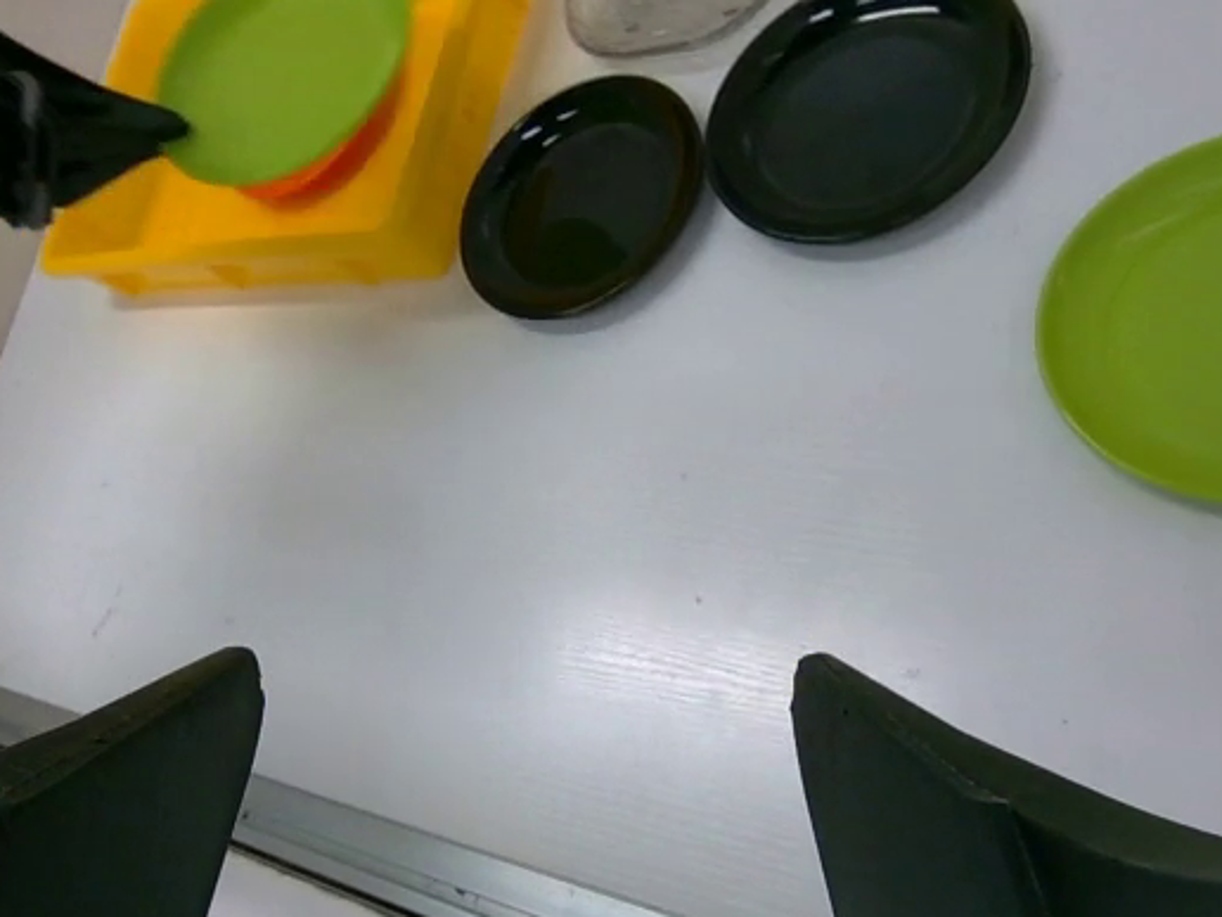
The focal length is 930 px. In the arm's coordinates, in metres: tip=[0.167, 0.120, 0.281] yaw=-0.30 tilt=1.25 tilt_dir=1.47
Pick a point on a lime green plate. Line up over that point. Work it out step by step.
Lime green plate: at (1166, 316)
Where the gripper would land: (891, 788)
Error right in the image ≈ 0.123 m
Error up in the image ≈ 0.175 m
Image right, in the arm's axes = (cos(yaw), sin(yaw)) = (cos(-0.30), sin(-0.30)) = (0.955, -0.296)
Image up, in the arm's axes = (-sin(yaw), cos(yaw)) = (0.296, 0.955)
Move = error right × image right + error up × image up = 0.123 × (0.955, -0.296) + 0.175 × (0.296, 0.955) = (0.169, 0.131) m
Goal = tip + move = (0.167, 0.120) + (0.169, 0.131) = (0.336, 0.251) m
Distance to move = √(0.169² + 0.131²) = 0.214 m
Lined up before moving (within 0.02 m)? 0.214 ≥ 0.02, so no
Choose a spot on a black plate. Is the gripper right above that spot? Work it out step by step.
Black plate: at (865, 107)
Where the gripper would land: (891, 788)
Error right in the image ≈ 0.022 m (measured parallel to the ground, though from here the point appears left of the landing spot)
Error up in the image ≈ 0.320 m
Image right, in the arm's axes = (cos(yaw), sin(yaw)) = (cos(-0.30), sin(-0.30)) = (0.955, -0.296)
Image up, in the arm's axes = (-sin(yaw), cos(yaw)) = (0.296, 0.955)
Move = error right × image right + error up × image up = 0.022 × (0.955, -0.296) + 0.320 × (0.296, 0.955) = (0.116, 0.299) m
Goal = tip + move = (0.167, 0.120) + (0.116, 0.299) = (0.283, 0.419) m
Distance to move = √(0.116² + 0.299²) = 0.321 m
Lined up (within 0.02 m)? 0.321 ≥ 0.02, so no
